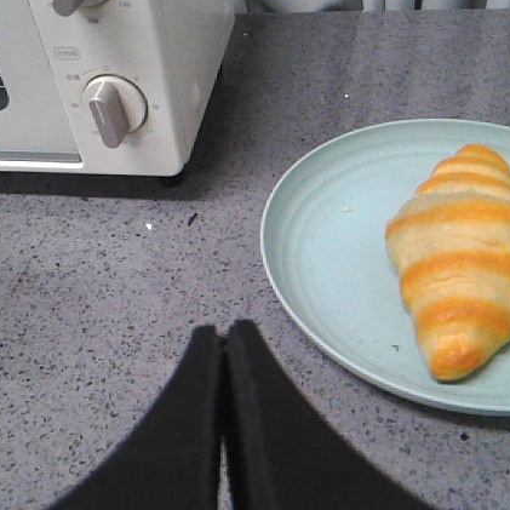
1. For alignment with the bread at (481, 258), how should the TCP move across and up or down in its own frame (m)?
0.115 right, 0.045 down
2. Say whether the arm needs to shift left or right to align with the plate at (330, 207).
right
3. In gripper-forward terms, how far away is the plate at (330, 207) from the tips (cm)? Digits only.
23.6
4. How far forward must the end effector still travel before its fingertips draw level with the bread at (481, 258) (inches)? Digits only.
5.6
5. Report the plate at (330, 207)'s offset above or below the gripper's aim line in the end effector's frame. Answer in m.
0.056 down
